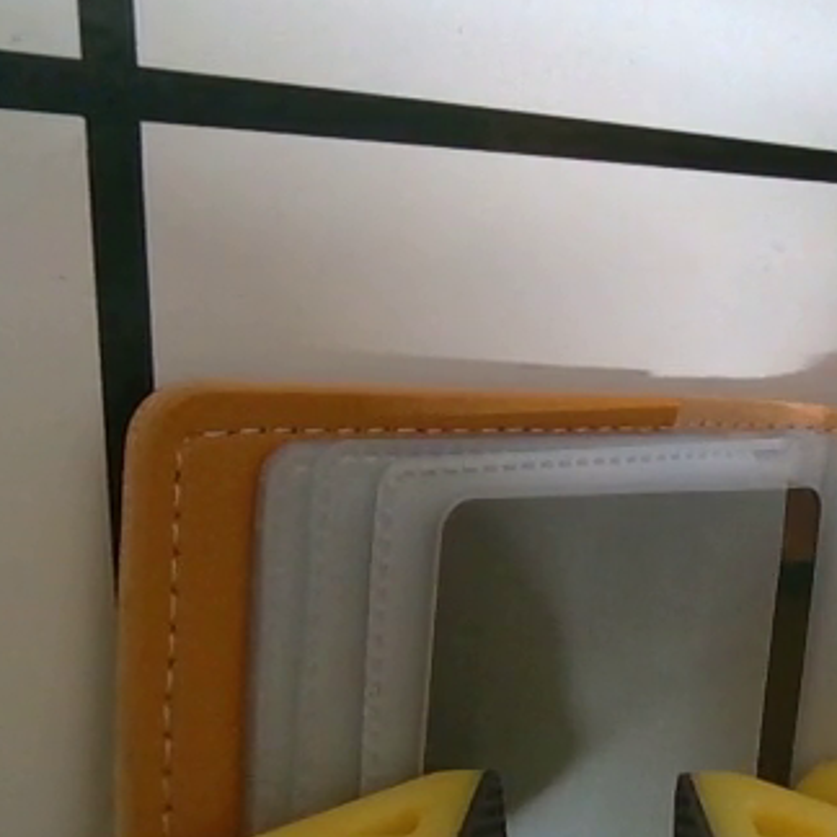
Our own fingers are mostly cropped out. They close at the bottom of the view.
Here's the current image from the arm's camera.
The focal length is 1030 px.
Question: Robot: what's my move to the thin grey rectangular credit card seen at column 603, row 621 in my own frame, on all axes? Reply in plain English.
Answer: Approximately 0.002 meters to the right, 0.011 meters up and 0.015 meters forward.

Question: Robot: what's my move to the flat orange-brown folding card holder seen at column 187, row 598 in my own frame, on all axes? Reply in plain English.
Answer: Approximately 0.030 meters to the left, 0.028 meters up and 0.005 meters back.

